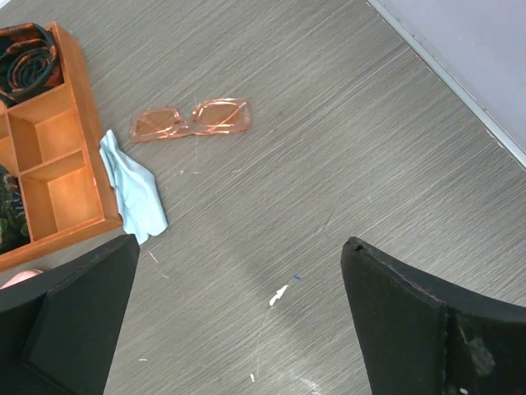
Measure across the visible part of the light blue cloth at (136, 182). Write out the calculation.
Physical size ≈ 5.1 cm
Endpoints: (114, 190), (155, 177)
Size in pixels = √((155 - 114)² + (190 - 177)²) = 43 px
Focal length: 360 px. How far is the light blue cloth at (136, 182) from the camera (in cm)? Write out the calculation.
Distance from the camera = focal length · physical size / size in pixels = 360 · 5.1 / 43 = 42.7 cm
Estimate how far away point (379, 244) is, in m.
0.372
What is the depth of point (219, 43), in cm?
43.9
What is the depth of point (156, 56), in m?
0.450
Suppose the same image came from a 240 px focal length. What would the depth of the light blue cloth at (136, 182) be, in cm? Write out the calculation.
Distance from the camera = focal length · physical size / size in pixels = 240 · 5.1 / 43 = 28.5 cm
